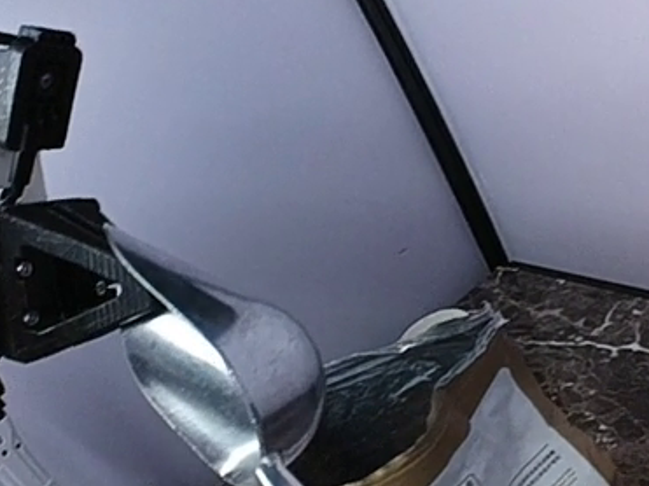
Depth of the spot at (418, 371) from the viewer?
Roughly 34.9 centimeters.
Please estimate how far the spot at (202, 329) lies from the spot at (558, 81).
I'd say 67.1 centimeters.
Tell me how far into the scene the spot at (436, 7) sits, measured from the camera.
I'd say 80.8 centimeters.
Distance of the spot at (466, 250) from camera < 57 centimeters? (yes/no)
No
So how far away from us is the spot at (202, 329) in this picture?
15.5 centimeters or so.
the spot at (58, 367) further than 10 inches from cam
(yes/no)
Yes
